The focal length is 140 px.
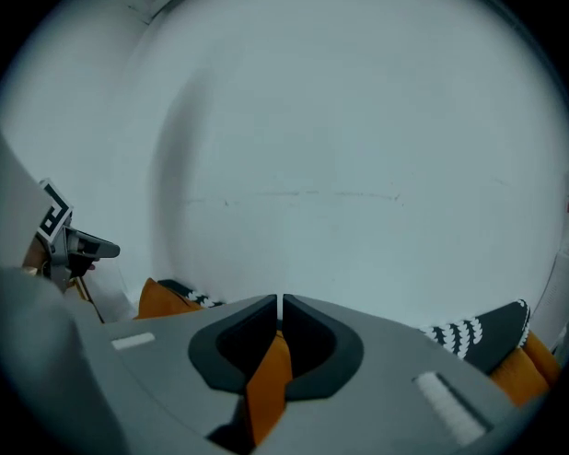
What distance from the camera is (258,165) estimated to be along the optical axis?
256 mm

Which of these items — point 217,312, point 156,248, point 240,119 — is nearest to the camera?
point 217,312

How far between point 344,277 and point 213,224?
31.3 cm

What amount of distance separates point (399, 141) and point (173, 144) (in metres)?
0.55

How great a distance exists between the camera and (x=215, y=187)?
0.29 m

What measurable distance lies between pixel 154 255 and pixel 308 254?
1.950 ft

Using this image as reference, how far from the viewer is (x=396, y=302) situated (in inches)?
8.83

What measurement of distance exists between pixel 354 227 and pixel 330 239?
0.05 meters

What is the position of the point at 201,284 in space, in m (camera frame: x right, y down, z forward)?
(-0.252, 0.172, 0.366)

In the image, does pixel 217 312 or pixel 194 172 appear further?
pixel 194 172

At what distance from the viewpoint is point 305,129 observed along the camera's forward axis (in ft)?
0.73

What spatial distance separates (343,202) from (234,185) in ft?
0.72

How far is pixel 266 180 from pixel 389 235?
0.25m

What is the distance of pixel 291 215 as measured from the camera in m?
0.26

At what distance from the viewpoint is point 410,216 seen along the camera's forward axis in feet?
0.67

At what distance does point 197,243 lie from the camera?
13.34 inches

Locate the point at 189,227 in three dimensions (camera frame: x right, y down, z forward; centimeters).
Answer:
(-26.2, -0.2, 33.7)

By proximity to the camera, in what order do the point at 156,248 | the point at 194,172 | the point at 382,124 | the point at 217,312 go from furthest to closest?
1. the point at 156,248
2. the point at 194,172
3. the point at 382,124
4. the point at 217,312

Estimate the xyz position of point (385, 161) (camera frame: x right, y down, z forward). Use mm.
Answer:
(176, -115, 199)

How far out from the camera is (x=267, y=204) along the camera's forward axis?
0.871 ft

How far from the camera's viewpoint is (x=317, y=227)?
248mm

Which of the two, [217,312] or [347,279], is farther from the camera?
[347,279]

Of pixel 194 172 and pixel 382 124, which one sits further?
pixel 194 172
